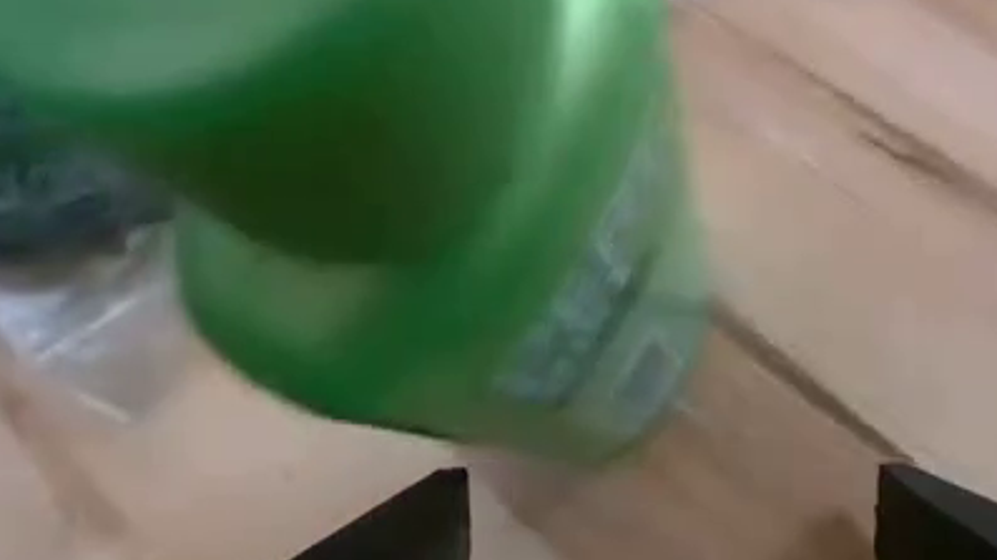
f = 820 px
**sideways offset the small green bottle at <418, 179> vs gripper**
21 millimeters to the left

